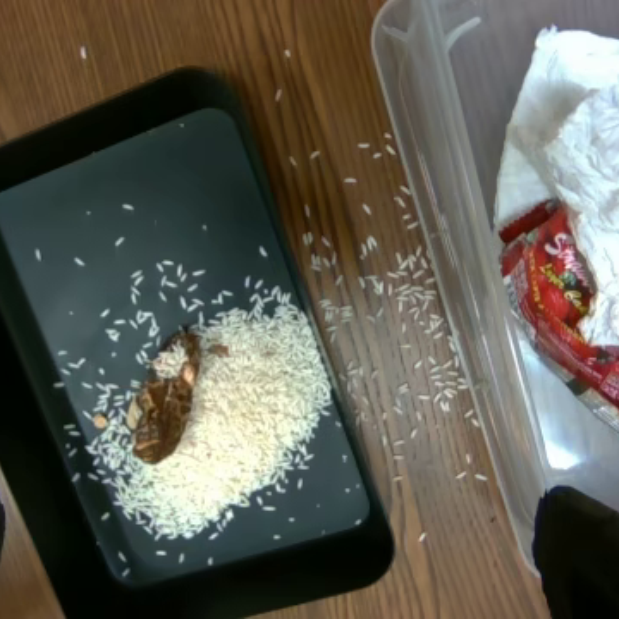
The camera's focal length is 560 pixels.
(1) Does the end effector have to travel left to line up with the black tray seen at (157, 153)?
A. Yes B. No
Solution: A
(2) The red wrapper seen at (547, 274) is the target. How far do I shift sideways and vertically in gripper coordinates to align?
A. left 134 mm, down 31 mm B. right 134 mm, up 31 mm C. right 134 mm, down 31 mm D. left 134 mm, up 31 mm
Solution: C
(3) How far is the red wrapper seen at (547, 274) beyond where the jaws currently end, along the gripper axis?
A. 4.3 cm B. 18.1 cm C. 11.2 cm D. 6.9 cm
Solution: B
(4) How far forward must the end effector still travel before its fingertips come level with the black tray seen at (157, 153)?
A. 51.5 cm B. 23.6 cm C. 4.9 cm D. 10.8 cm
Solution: B
